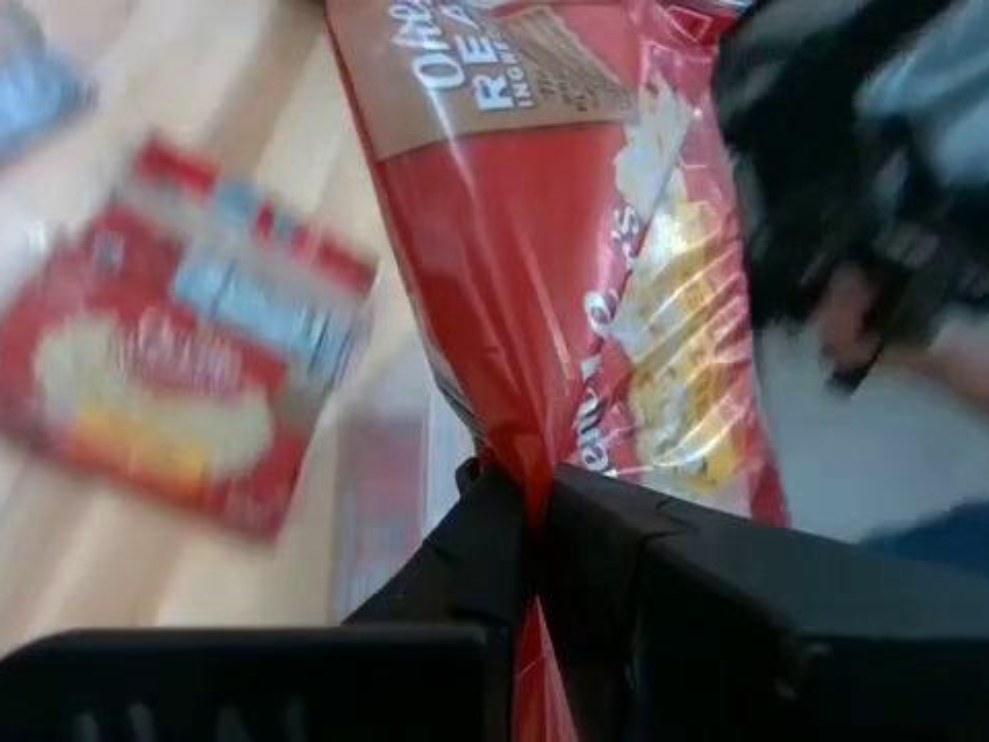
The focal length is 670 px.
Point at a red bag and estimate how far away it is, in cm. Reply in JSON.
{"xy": [534, 120], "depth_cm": 11.4}
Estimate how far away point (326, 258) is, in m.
0.46
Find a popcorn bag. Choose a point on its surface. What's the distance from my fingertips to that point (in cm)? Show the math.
Where the fingertips would meet: pixel (523, 493), depth ≈ 11.0 cm
Popcorn bag: pixel (155, 361), depth ≈ 35.3 cm
Forward = object depth - fingertip depth = 35.3 - 11.0 = 24.3 cm
Right of the fingertips ≈ -17.2 cm
Down from the fingertips ≈ -2.7 cm
Total distance = √(forward² + right² + down²) = √(24.3² + (-17.2)² + (-2.7)²) = 29.9 cm
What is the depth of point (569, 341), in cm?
10.8
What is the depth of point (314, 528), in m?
0.38
